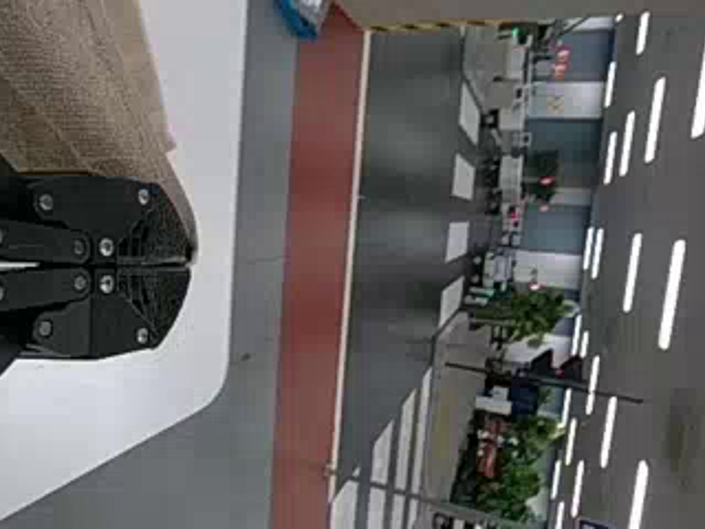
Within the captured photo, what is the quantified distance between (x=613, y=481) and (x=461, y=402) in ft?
9.99

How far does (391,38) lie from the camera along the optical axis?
3480mm

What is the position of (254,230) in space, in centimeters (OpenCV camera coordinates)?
(-42.6, -14.8, 207.8)

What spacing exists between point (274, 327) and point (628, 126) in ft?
31.26

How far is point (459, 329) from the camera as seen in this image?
313.58 inches

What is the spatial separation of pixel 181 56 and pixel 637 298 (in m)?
8.19

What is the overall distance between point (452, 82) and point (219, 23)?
5847 mm

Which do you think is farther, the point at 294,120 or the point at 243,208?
the point at 294,120

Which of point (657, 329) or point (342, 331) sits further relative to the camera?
point (657, 329)

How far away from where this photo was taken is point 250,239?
205.0cm

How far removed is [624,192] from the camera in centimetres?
920.3

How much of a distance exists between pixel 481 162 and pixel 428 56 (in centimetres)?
462.8

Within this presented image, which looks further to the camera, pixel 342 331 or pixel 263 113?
pixel 342 331

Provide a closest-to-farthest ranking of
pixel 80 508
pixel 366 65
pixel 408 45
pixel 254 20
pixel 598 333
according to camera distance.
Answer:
1. pixel 80 508
2. pixel 254 20
3. pixel 366 65
4. pixel 408 45
5. pixel 598 333

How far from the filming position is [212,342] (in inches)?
19.58

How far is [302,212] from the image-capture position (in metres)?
2.50

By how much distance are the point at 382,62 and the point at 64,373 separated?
134.50 inches

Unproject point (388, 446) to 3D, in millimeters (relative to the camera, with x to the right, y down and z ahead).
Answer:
(361, 1815, 4775)

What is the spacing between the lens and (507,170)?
10461mm

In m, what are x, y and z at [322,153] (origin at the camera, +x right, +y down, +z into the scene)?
(-0.165, -0.615, 2.640)

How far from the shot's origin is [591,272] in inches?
468.92

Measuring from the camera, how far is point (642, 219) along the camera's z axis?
24.782 feet

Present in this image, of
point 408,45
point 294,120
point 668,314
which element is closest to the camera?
point 294,120
